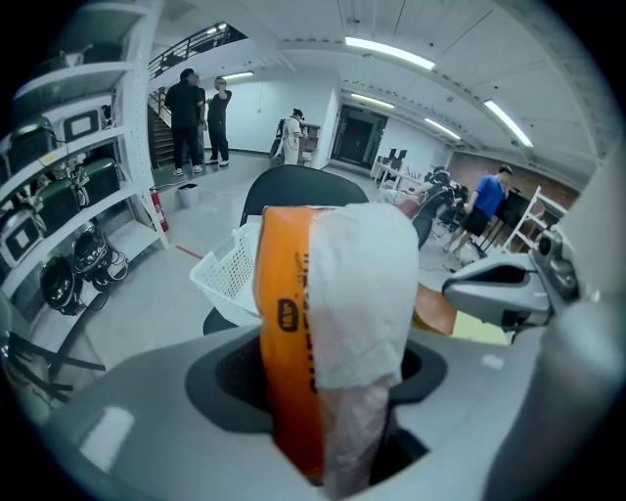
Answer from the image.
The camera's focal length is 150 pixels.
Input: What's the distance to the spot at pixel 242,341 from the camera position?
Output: Around 72 millimetres.
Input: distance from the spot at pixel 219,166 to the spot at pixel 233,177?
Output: Around 317 millimetres.
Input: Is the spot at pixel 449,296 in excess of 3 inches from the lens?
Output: Yep.
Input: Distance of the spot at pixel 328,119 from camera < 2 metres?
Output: Nope.
